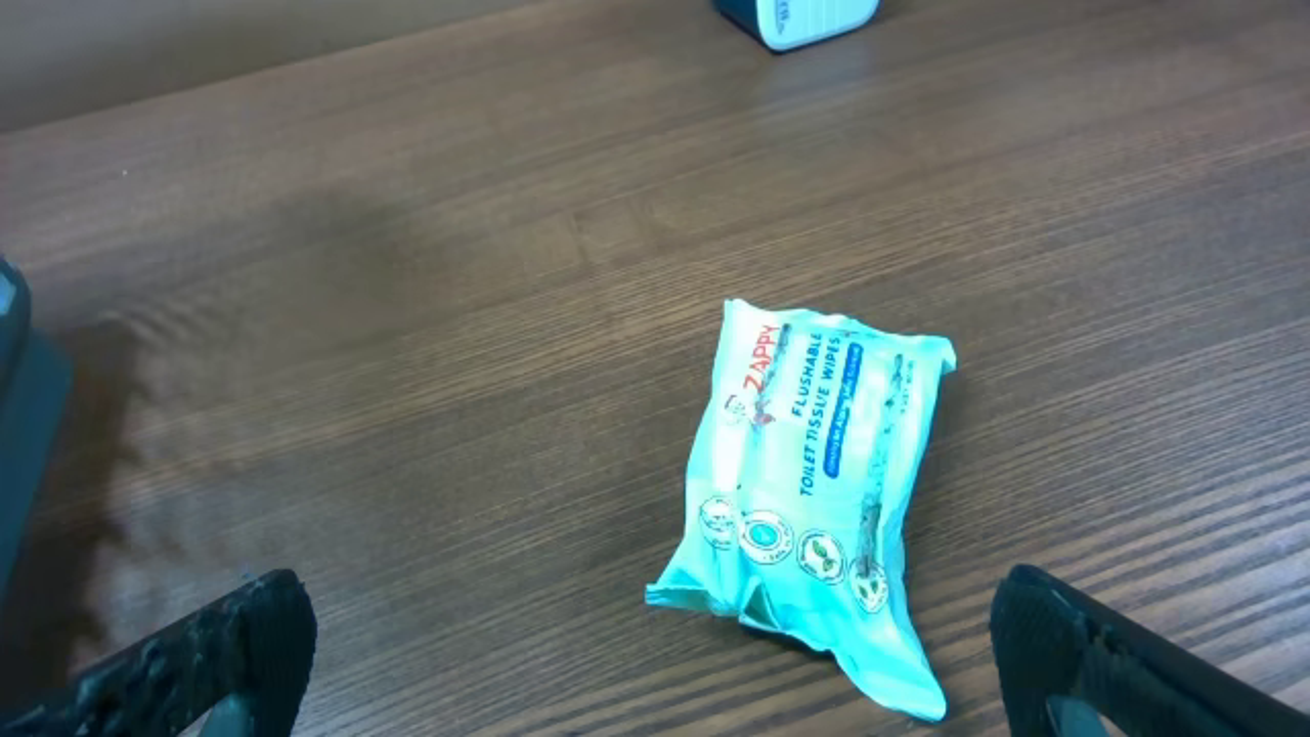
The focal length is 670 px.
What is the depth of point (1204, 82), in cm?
34.5
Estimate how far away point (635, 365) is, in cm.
26.2
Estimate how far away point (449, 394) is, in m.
0.264
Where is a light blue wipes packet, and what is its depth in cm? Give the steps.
Pixel: (811, 437)
Endpoints: (799, 638), (883, 335)
Apparent size = √((883 − 799)² + (638 − 335)²) = 314 px
Actual size ≈ 9.2 cm
Depth = focal length × actual size / apparent size = 670 × 9.2 / 314 = 19.6 cm
